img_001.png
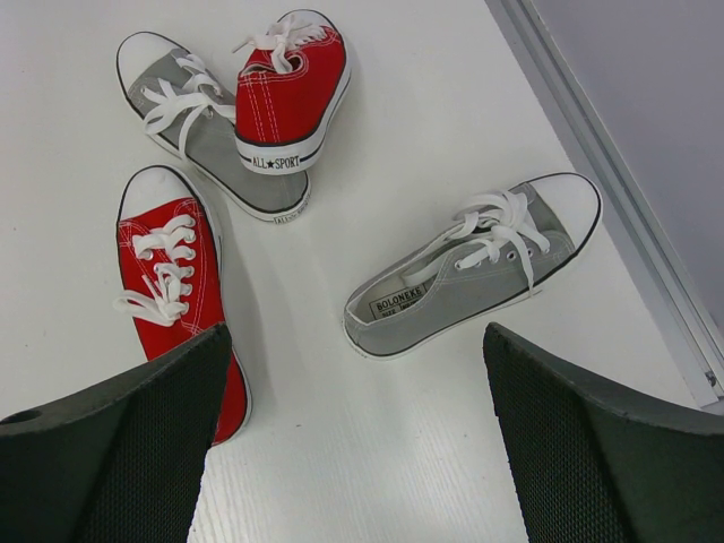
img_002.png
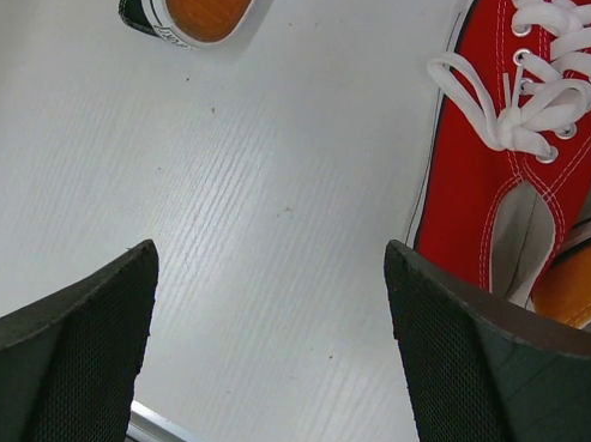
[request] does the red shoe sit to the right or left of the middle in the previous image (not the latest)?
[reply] left
